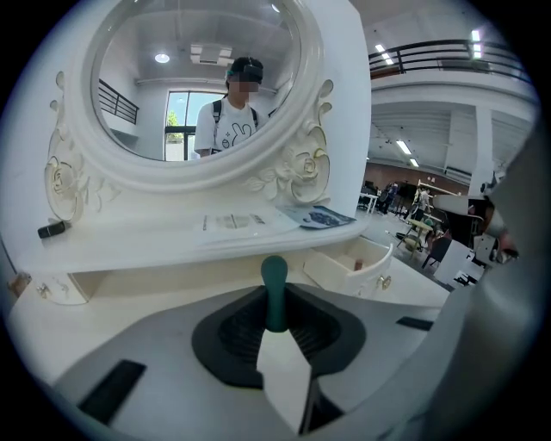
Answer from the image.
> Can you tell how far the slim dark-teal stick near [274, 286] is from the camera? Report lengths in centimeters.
9.8 cm
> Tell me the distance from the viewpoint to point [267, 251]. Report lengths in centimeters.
15.9 cm
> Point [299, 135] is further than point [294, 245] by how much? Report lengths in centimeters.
6.7 cm
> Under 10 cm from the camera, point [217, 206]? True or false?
false
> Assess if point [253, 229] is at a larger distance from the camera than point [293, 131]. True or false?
false
